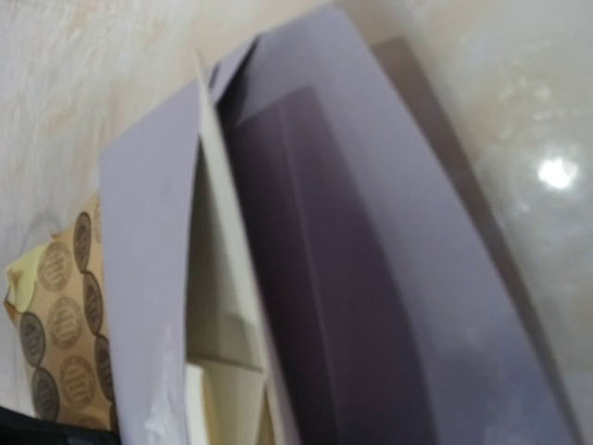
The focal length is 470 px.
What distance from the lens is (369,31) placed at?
0.09 m

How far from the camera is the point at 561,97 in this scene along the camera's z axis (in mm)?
66

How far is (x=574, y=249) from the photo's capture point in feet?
0.21

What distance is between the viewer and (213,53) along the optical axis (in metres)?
0.13

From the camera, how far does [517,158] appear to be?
71 millimetres

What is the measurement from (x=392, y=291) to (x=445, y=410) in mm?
23

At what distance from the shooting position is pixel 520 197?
0.07 meters

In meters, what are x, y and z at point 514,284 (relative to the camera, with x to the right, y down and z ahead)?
(0.036, 0.010, 0.071)

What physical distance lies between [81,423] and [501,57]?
0.676 feet

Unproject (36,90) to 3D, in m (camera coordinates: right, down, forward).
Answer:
(-0.165, -0.086, 0.278)

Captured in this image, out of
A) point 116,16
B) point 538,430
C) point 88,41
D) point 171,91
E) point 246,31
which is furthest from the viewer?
point 88,41

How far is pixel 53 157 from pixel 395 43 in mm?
214

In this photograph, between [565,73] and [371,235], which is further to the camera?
[371,235]

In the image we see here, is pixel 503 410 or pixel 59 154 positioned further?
pixel 59 154

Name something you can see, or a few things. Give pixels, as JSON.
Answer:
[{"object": "letter", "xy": [218, 278]}]

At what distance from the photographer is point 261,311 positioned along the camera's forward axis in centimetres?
10.6

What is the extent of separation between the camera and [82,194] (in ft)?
0.67
